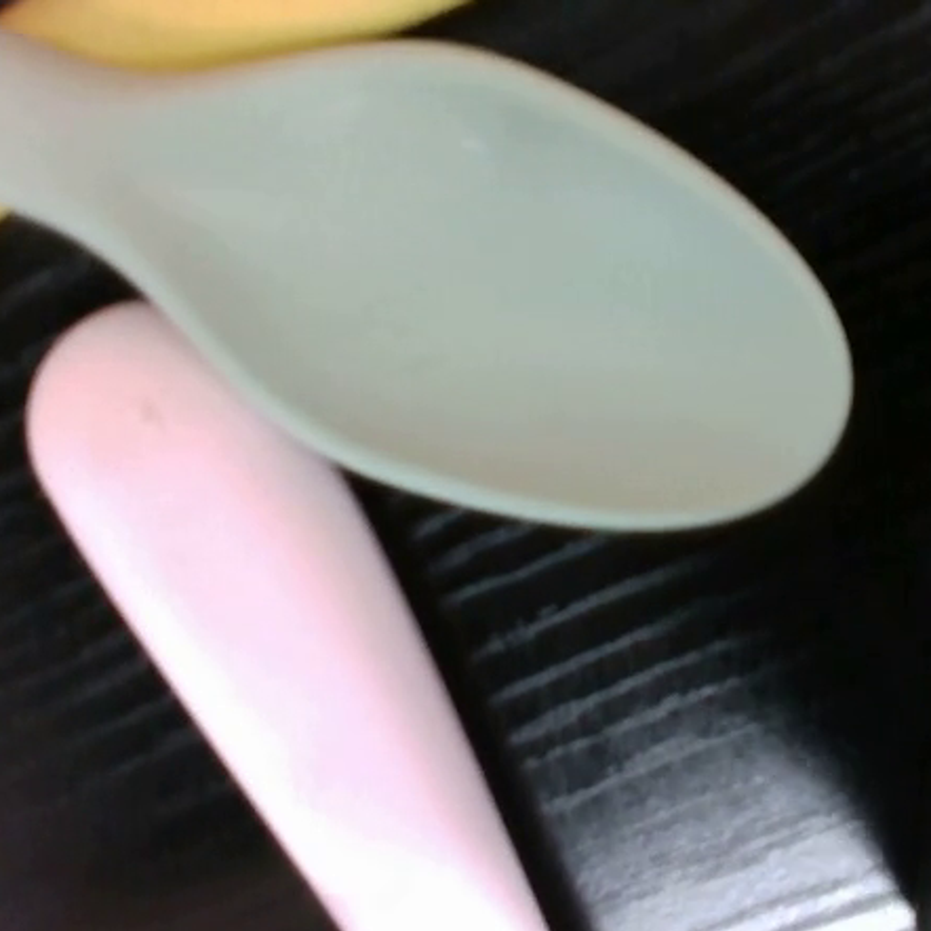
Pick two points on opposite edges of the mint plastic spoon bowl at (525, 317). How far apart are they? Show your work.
True size: about 3.3 cm
Edge pixels: (335, 461), (449, 44)
Size in pixels = sqrt((449 - 335)^2 + (461 - 44)^2) = 432 px
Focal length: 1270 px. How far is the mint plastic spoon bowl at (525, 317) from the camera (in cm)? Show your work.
Distance = focal length * true size / size in pixels = 1270 * 3.3 / 432 = 9.7 cm
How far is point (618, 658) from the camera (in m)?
0.113
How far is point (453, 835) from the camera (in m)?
0.111
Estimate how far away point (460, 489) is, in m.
0.103
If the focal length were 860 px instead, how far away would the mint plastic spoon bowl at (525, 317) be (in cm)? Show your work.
Distance = focal length * true size / size in pixels = 860 * 3.3 / 432 = 6.6 cm
